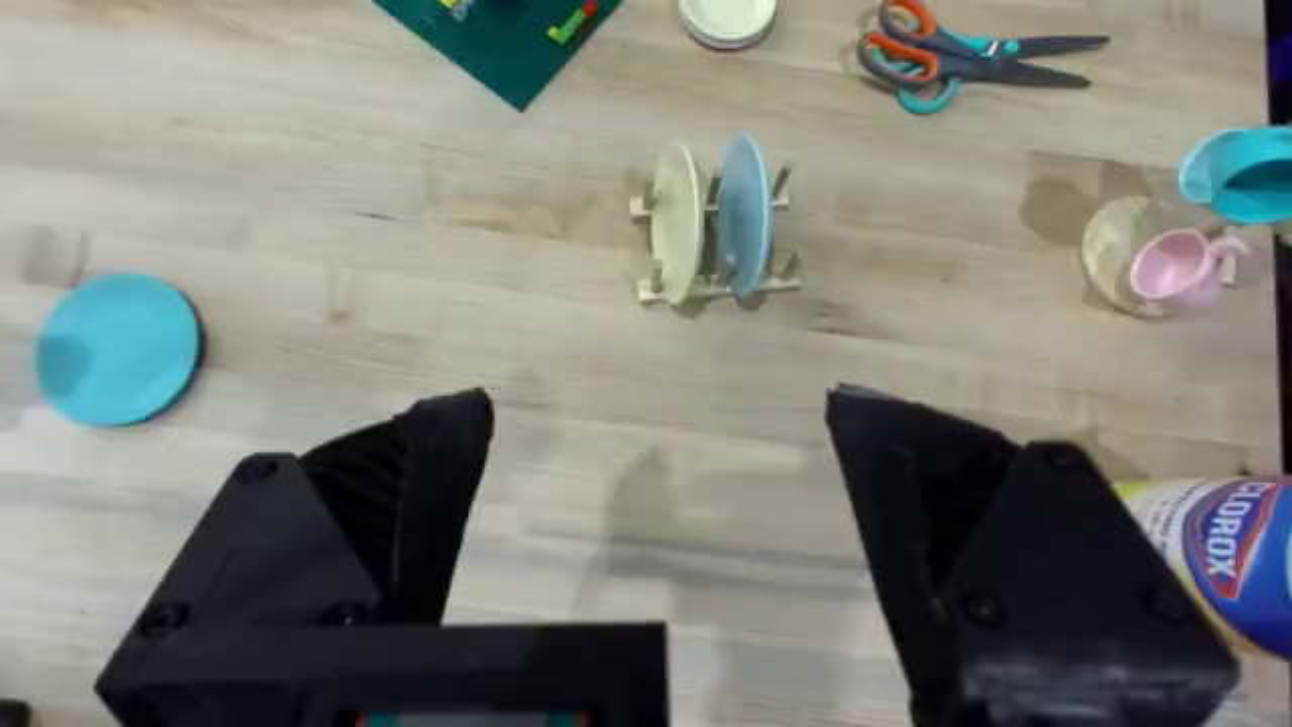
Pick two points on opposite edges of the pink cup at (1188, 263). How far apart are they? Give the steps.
True span: about 5.7 cm
Opposite edges: (1179, 307), (1195, 230)
Apparent span = sqrt((1195 - 1179)^2 + (307 - 230)^2) = 79 px
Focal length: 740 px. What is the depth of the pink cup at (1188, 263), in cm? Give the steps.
Distance from the camera = focal length * true span / apparent span = 740 * 5.7 / 79 = 53.4 cm
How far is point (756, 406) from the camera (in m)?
0.567
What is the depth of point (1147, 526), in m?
0.483
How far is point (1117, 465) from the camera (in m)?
0.572
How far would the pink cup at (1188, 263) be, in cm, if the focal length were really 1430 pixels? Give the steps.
Distance from the camera = focal length * true span / apparent span = 1430 * 5.7 / 79 = 103.2 cm
